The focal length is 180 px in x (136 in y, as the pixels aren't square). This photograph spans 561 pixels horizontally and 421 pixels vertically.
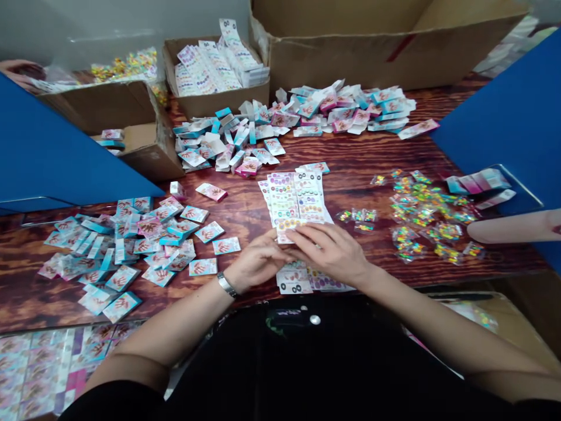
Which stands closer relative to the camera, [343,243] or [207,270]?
[343,243]

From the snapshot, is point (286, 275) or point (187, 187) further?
point (187, 187)

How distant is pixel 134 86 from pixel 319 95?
0.508m

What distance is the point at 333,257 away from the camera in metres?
0.274

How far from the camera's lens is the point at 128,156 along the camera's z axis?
350mm

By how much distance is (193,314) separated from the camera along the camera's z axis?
9.32 inches

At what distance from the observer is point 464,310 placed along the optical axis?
54.0cm

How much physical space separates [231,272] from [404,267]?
389 millimetres

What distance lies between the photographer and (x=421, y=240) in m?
0.488

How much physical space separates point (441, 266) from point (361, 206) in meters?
0.240

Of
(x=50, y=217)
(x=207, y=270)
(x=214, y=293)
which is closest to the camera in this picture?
(x=214, y=293)

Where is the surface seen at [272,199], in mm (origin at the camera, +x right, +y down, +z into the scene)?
(-24, -37, 469)

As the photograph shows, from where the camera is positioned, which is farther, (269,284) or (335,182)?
(335,182)

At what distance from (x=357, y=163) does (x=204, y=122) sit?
0.448m

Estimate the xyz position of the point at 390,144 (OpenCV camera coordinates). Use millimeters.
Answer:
(321, -259, 597)

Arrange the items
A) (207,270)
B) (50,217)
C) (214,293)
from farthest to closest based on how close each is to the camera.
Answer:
1. (50,217)
2. (207,270)
3. (214,293)

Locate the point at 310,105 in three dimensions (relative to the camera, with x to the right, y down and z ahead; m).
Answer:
(0.084, -0.407, 0.548)

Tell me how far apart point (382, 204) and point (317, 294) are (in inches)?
13.20

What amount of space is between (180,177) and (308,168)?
0.359 metres

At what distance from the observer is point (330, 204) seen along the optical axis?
498mm

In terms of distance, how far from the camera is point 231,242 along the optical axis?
408 millimetres

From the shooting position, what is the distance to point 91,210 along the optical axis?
1.398 feet

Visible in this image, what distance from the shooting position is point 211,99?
486 millimetres
